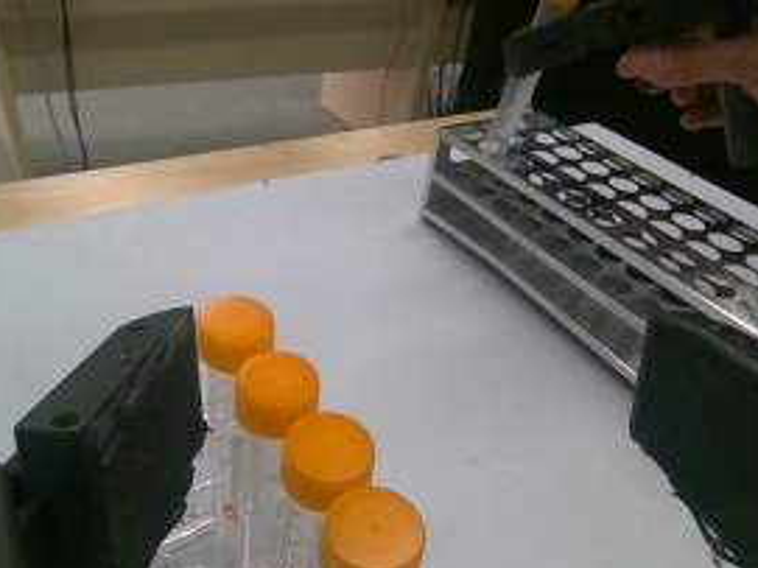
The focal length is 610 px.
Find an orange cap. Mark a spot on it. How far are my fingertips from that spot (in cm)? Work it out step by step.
Where the fingertips would meet: at (410, 370), depth ≈ 11.2 cm
Orange cap: at (373, 527), depth ≈ 11.9 cm
Ahead = object depth - fingertip depth = 11.9 - 11.2 = 0.7 cm
Right of the fingertips ≈ -0.7 cm
Down from the fingertips ≈ 3.1 cm
Total distance = sqrt(ahead^2 + right^2 + down^2) = sqrt(0.7^2 + (-0.7)^2 + 3.1^2) = 3.3 cm
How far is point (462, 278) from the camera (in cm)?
40.3
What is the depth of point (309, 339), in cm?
34.0
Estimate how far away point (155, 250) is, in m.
0.388
